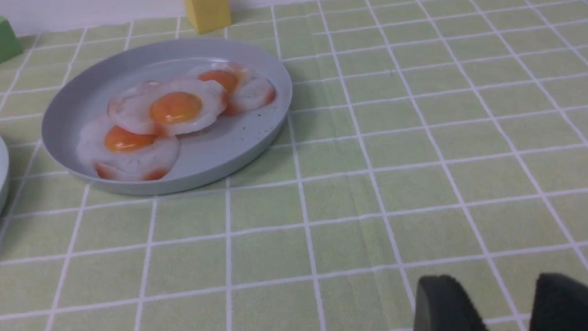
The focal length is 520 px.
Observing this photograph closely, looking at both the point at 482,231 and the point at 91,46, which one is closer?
the point at 482,231

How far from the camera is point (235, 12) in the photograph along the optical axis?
553 millimetres

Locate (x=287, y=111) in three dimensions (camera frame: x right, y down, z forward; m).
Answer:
(-0.004, -0.040, 0.388)

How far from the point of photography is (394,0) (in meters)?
0.54

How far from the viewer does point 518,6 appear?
19.98 inches

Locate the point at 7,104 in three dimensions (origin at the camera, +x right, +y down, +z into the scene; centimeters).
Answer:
(-24.8, -5.3, 45.1)

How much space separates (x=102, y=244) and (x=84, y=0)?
1.069 ft

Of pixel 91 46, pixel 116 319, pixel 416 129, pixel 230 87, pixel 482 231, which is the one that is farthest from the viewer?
pixel 91 46

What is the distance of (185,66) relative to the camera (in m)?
0.47

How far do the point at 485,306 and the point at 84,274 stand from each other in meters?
0.22

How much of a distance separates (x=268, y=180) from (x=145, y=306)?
0.12 metres

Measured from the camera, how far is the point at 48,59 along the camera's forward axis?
50.8cm

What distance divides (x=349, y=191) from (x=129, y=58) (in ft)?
0.81

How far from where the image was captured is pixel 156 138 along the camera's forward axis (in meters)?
0.39

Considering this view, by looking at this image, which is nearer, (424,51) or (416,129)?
(416,129)

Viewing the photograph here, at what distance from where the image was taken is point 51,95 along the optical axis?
457 millimetres

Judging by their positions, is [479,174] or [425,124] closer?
[479,174]

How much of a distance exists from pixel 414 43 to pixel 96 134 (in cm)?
28.3

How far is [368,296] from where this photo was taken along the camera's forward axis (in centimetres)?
27.6

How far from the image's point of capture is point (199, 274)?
29.5cm

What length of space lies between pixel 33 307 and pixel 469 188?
10.58 inches

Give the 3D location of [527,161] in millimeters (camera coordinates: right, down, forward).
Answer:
(153, -3, 345)

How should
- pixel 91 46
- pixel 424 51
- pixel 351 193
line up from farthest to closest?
pixel 91 46 > pixel 424 51 > pixel 351 193
